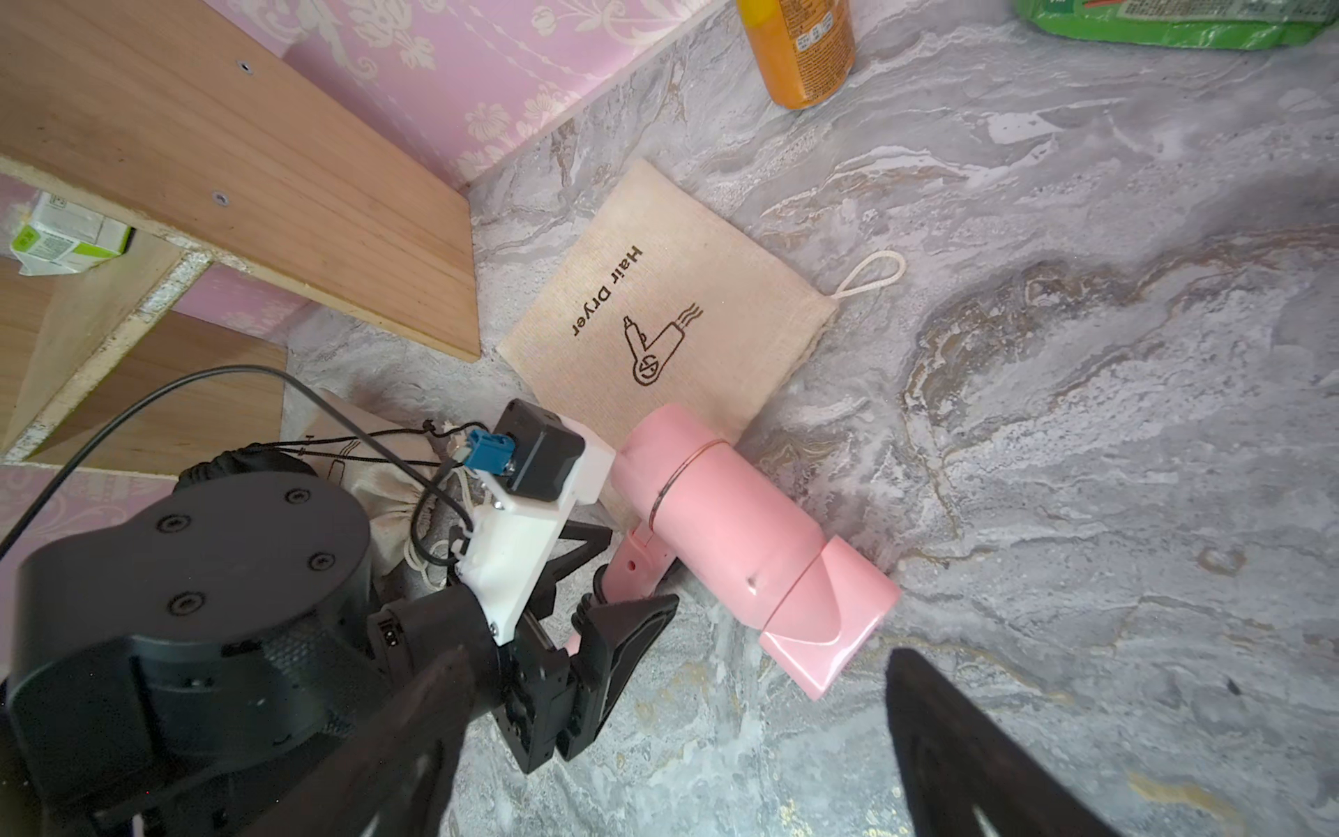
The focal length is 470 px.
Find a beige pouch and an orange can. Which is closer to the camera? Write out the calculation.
Beige pouch: at (667, 315), depth: about 37.3 cm
Orange can: at (802, 39), depth: about 29.9 cm
Compare the depths: 29.9 < 37.3
Closer to the camera: orange can
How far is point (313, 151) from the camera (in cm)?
38.6
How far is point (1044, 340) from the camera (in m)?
0.25
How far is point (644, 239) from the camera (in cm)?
40.1
